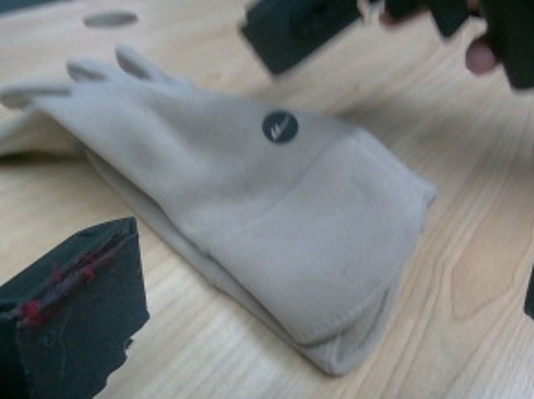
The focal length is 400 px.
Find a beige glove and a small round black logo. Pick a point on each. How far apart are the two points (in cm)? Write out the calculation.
Beige glove: pixel (272, 191), depth ≈ 16.8 cm
Small round black logo: pixel (279, 124), depth ≈ 16.9 cm
Difference across the image ≈ 2.8 cm
Depth difference = 16.9 - 16.8 = 0.1 cm
Straight-line distance = √(difference across the image² + depth difference²) = √(2.8² + 0.1²) = 2.8 cm
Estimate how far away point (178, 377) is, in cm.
13.1
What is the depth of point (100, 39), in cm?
34.8
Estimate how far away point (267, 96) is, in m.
0.278
